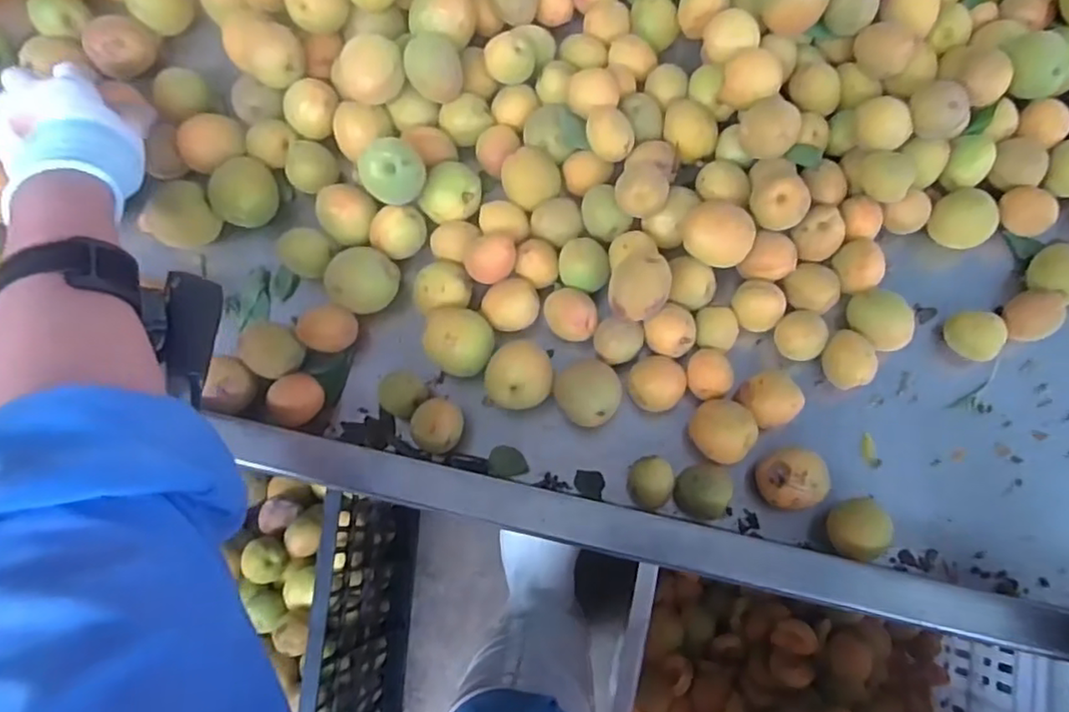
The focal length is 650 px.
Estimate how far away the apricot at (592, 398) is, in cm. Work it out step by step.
Edge pixels: (588, 359), (588, 429)
Real span ≈ 4.7 cm
Span in the image = 429 - 359 = 70 px
Distance = focal length * real span / span in the image = 650 * 4.7 / 70 = 43.6 cm
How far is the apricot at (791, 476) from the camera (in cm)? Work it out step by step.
Edge pixels: (753, 481), (830, 481)
Real span ≈ 5.0 cm
Span in the image = 830 - 753 = 77 px
Distance = focal length * real span / span in the image = 650 * 5.0 / 77 = 42.2 cm
